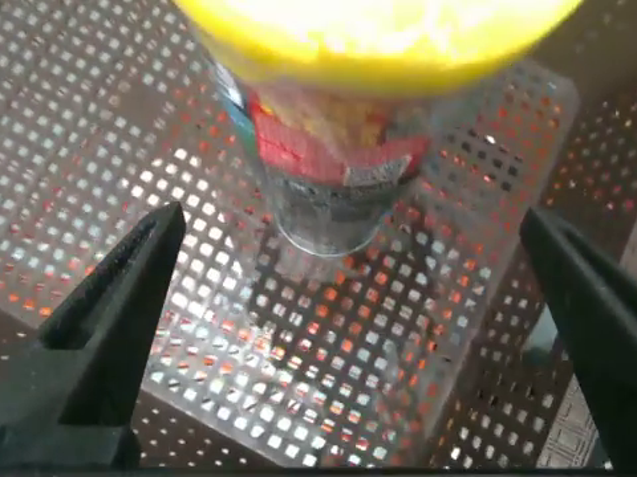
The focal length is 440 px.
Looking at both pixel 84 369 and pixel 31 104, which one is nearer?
pixel 84 369

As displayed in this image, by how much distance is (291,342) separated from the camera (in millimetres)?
246

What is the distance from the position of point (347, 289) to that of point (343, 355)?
38mm

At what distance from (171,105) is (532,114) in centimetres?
22.7

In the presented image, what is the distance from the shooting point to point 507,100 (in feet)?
0.905

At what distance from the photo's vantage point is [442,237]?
0.262m

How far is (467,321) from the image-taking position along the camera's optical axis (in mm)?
251

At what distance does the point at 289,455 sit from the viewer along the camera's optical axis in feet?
0.754

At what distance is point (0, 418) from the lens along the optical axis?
65mm

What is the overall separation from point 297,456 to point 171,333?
97mm

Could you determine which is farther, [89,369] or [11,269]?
[11,269]

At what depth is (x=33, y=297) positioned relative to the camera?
0.236 metres

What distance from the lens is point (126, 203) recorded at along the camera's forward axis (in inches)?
9.94

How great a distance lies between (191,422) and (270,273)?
9.1 centimetres

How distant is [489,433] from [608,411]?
0.459 feet

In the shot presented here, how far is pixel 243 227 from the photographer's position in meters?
0.254

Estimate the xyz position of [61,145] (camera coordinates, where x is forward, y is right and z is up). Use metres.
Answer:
(0.256, -0.154, 0.056)

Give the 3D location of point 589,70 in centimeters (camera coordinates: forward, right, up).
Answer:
(26.2, 16.6, 10.3)

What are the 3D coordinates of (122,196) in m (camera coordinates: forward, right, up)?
(0.253, -0.115, 0.025)

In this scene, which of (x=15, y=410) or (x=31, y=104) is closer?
(x=15, y=410)

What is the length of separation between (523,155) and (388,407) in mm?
175
